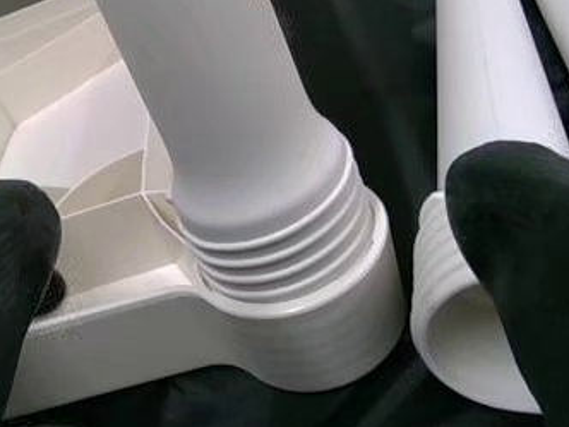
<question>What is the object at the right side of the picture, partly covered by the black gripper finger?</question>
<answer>A white hollow tube with a ridged end</answer>
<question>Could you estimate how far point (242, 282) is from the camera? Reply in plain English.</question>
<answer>Relative to the camera, point (242, 282) sits at a depth of 18.9 cm.</answer>
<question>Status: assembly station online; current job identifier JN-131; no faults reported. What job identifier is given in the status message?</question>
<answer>JN-131</answer>
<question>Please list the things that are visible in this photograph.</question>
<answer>White tubular pieces with ridged ends, a white plastic frame with a round socket, and black gripper fingers are visible over a dark surface.</answer>
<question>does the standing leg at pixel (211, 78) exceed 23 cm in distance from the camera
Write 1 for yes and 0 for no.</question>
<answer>0</answer>
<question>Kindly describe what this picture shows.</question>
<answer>A close view shows a white tube with a ridged end seated in the round socket of a white plastic frame, with another white tube lying to the right and black gripper fingers at both edges.</answer>
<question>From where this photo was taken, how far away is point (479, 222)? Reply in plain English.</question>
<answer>Judging by eye, point (479, 222) is 9.9 cm from the camera.</answer>
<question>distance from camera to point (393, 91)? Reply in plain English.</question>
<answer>The z-distance from the camera to point (393, 91) is 33.5 cm.</answer>
